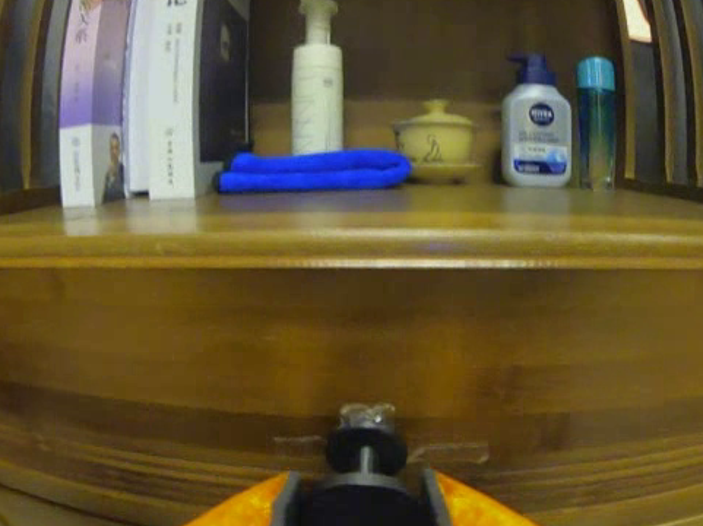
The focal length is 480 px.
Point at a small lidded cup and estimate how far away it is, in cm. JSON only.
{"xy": [436, 139], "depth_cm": 37.7}
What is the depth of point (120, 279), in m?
0.139
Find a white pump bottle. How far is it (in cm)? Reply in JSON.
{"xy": [317, 79], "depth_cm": 35.2}
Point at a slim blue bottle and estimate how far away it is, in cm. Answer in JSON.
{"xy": [597, 120], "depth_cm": 37.4}
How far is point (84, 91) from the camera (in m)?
0.256
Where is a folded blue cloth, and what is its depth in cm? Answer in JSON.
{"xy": [312, 173], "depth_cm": 31.6}
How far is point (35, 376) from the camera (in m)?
0.152
